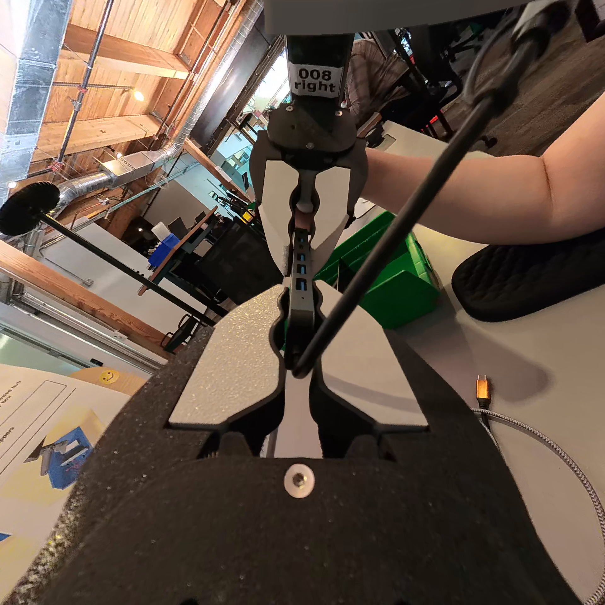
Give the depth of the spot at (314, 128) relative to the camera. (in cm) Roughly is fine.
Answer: It's about 20 cm away.
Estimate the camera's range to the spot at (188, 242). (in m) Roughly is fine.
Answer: I'd say 2.45 m.
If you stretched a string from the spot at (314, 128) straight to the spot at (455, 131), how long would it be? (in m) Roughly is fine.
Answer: Around 2.92 m, point to point.
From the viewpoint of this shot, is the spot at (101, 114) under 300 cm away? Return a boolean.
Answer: false
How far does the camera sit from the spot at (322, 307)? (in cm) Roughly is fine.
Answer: That's 11 cm.
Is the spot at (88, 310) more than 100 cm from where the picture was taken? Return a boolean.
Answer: true
